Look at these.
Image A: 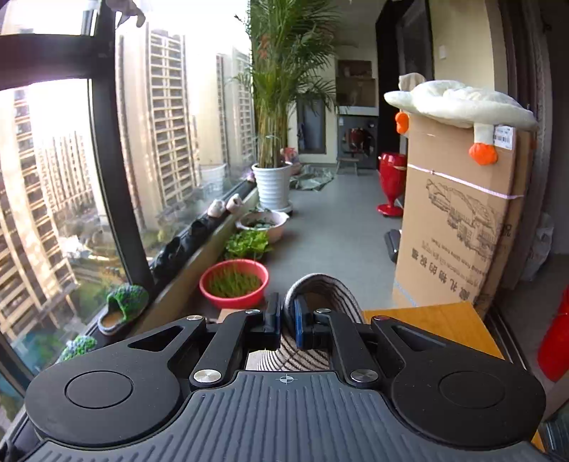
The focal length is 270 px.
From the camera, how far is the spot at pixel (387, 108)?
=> 332 centimeters
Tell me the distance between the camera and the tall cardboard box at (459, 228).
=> 75 centimeters
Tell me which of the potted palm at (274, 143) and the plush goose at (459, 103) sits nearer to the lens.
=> The plush goose
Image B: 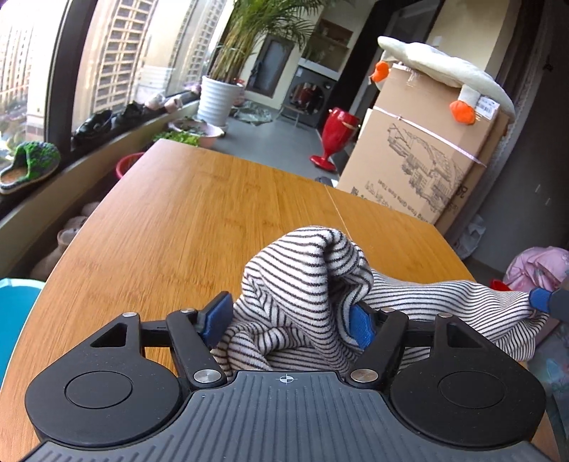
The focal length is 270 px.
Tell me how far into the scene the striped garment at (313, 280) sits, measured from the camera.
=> 12 centimeters
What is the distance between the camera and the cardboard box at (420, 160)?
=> 77 centimeters
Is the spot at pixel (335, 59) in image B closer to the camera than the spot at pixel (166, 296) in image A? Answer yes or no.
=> No
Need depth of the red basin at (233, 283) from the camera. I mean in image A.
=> 129 centimeters
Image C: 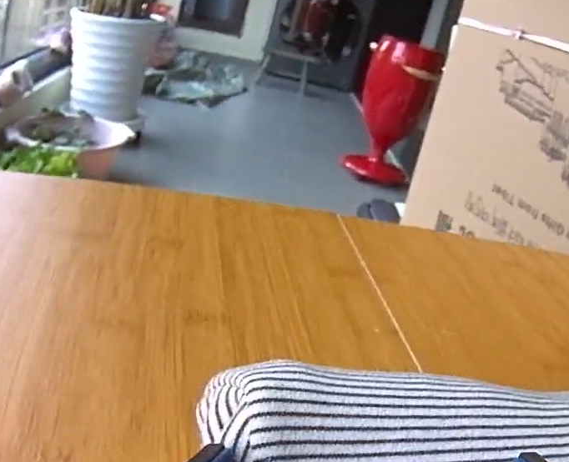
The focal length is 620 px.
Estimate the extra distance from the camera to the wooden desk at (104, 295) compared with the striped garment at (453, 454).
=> 14 centimeters
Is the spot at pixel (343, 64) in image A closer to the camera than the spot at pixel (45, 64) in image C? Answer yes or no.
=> No
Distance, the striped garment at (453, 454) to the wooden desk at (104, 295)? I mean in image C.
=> 19 centimeters
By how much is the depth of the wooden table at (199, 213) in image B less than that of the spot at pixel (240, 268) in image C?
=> 10 centimeters
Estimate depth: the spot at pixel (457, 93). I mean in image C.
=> 103 centimeters
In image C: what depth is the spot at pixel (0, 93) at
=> 156 centimeters
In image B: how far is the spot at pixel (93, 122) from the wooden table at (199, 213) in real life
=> 94 centimeters
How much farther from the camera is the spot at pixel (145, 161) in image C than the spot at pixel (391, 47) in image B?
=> 124 centimeters
